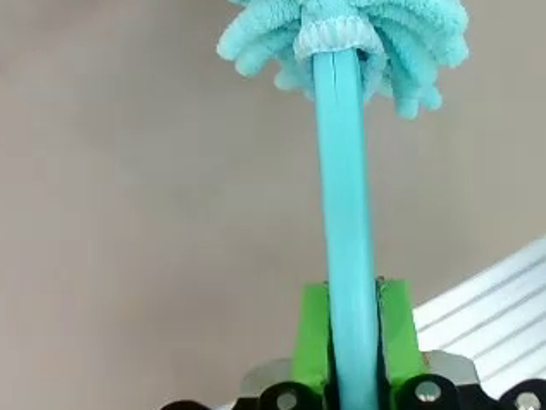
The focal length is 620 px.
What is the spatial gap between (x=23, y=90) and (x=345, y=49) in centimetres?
40.8

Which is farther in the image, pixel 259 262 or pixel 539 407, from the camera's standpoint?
pixel 259 262

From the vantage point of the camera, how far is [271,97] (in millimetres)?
473

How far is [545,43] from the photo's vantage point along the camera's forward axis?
0.483m

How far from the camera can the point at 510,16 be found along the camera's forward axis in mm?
478

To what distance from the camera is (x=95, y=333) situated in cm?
48.3

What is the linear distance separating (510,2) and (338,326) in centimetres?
44.6

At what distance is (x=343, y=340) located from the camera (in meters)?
0.120

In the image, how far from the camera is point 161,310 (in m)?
0.485

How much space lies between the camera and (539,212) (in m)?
0.499

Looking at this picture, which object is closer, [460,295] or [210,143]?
[210,143]

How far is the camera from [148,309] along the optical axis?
48.4cm

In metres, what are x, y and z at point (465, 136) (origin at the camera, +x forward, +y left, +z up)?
(0.487, -0.156, 0.054)

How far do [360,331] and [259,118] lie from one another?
368 millimetres

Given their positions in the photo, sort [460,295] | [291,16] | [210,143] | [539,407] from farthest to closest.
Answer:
[460,295]
[210,143]
[291,16]
[539,407]

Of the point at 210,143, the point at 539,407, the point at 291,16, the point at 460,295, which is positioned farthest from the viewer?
the point at 460,295

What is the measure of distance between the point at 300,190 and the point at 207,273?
0.318 feet

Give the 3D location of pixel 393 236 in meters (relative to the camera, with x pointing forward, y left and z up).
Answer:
(0.492, -0.096, -0.026)

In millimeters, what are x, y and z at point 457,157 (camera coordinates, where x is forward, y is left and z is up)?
(489, -149, 37)

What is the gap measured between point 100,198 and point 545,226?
367 mm

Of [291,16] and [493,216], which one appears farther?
[493,216]

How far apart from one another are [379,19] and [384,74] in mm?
15

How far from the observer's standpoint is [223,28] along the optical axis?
46.5 cm
